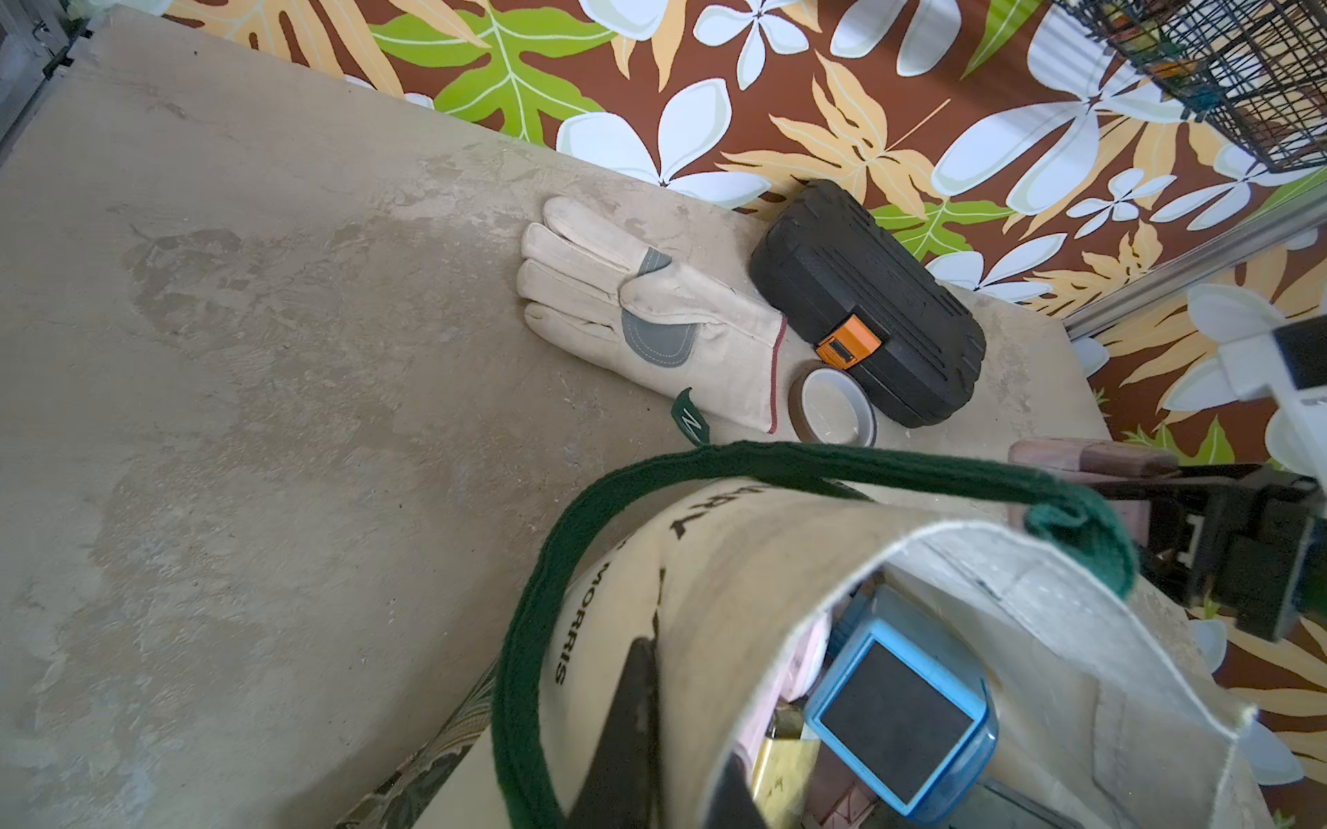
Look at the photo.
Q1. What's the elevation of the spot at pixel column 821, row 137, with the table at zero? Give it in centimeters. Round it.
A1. 9 centimetres

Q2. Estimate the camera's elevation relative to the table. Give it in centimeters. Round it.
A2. 32 centimetres

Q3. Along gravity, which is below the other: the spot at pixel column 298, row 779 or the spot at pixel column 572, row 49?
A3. The spot at pixel column 298, row 779

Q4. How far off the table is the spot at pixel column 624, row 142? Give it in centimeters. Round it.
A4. 2 centimetres

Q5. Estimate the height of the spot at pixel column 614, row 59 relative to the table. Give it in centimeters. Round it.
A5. 8 centimetres

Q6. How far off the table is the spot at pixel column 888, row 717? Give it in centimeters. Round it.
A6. 15 centimetres

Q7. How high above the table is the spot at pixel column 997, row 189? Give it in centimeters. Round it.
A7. 11 centimetres

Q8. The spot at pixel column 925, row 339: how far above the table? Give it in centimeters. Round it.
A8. 7 centimetres

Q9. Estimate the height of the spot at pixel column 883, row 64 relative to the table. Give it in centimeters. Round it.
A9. 16 centimetres

